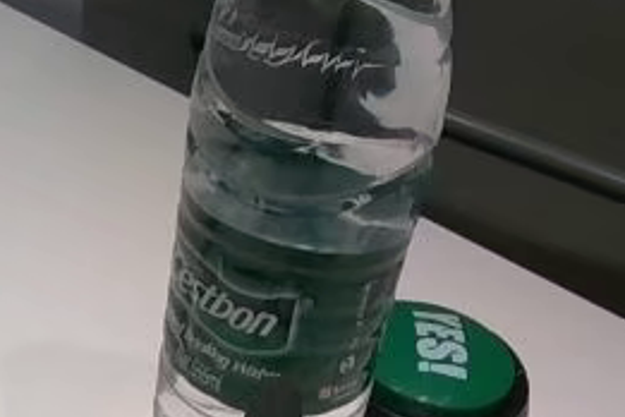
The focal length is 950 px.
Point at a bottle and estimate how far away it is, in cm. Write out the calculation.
Position in the image: (319, 94)
Endpoints: (190, 112), (428, 176)
Span in pixels = sqrt((428 - 190)**2 + (176 - 112)**2) = 246 px
Physical span ~ 5.9 cm
Depth = focal length * physical span / span in pixels = 950 * 5.9 / 246 = 22.8 cm
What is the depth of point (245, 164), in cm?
21.8
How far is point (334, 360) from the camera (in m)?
0.250
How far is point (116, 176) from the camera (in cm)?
47.4
